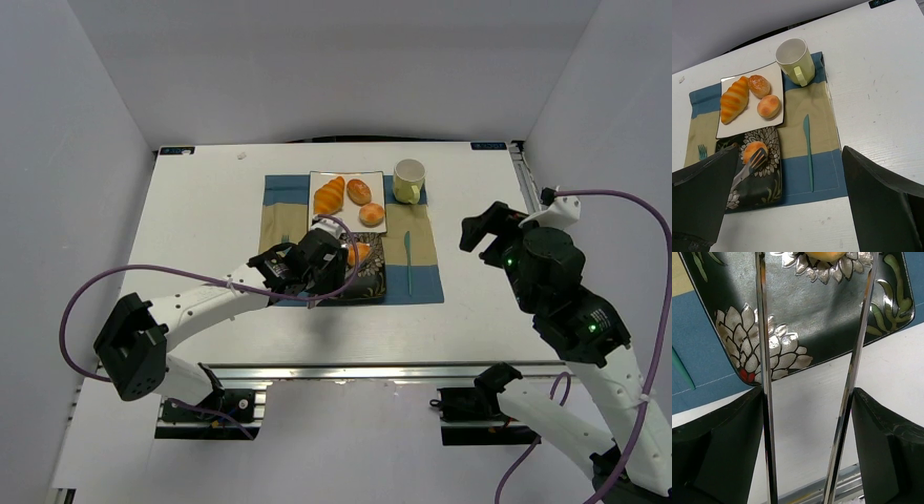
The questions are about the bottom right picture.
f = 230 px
(1) Which way should the end effector shift to line up with the dark floral plate near [826, 311], left or right?
Solution: right
(2) How far in front of the tool tip does the dark floral plate near [826, 311] sit along the gripper's pointing direction, ignoring sideways offset?
Solution: 109 mm
